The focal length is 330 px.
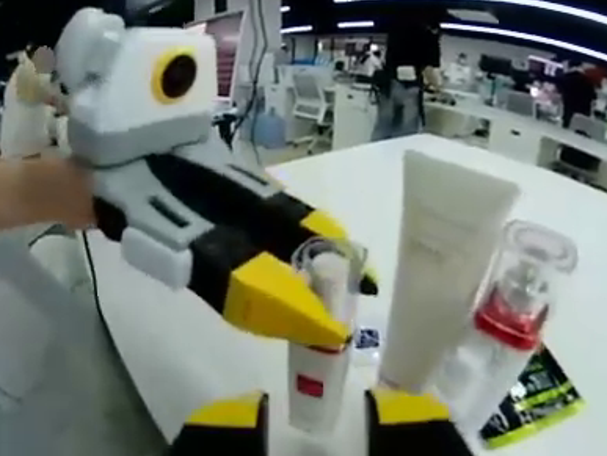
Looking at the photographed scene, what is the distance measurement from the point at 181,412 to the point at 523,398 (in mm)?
280

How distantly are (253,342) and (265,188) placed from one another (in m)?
0.17

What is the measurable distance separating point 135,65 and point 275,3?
509.0 centimetres

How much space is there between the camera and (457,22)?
4178 mm

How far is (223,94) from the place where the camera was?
2.226 ft

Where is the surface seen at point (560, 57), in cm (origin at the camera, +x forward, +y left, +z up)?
(337.5, -386.5, 271.1)

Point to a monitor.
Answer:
(231, 47)

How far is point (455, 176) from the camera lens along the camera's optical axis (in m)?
0.14

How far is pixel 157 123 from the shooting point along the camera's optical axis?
5.56 inches

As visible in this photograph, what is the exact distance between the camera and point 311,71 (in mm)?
3195

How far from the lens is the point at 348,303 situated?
12.6 cm

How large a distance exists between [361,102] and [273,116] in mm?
1083

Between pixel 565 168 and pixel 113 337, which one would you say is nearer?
pixel 113 337

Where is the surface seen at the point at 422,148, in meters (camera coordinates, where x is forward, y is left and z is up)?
(0.950, -0.364, 0.251)

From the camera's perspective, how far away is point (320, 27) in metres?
4.74

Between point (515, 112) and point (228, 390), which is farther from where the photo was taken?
point (515, 112)

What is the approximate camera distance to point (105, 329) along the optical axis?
0.29 meters

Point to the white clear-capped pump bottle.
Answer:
[322,370]

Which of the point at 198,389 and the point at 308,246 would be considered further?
the point at 198,389
